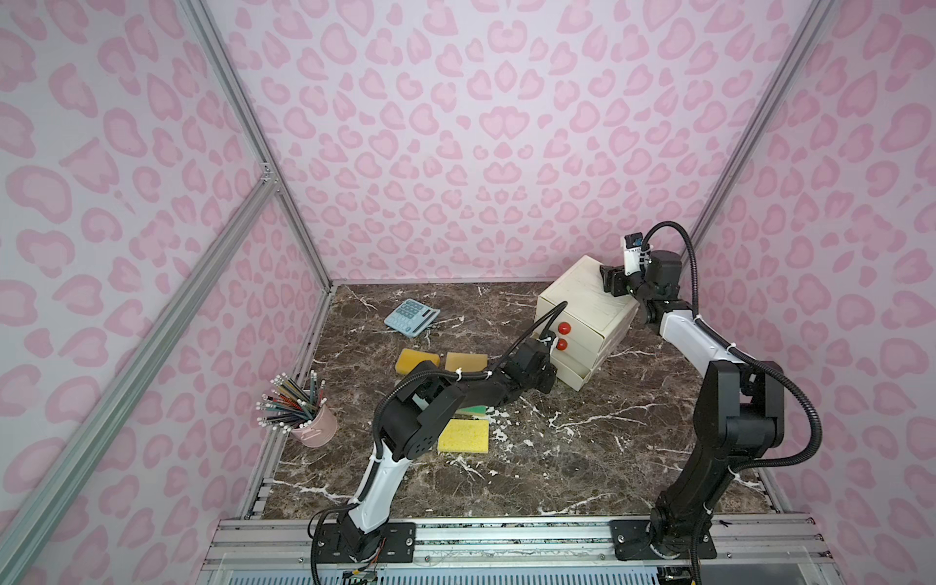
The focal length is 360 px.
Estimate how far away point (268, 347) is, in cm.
97.6
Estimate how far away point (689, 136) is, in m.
0.911
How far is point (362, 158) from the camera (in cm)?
95.1
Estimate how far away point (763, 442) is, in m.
0.506
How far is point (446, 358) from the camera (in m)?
1.027
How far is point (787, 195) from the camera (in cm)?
82.3
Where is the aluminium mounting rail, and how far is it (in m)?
(792, 544), 0.747 m
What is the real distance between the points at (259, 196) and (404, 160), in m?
0.362
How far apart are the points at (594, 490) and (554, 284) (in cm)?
48.4
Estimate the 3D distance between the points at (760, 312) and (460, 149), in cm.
86.2
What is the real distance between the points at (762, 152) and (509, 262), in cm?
70.9
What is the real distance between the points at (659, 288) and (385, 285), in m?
0.848
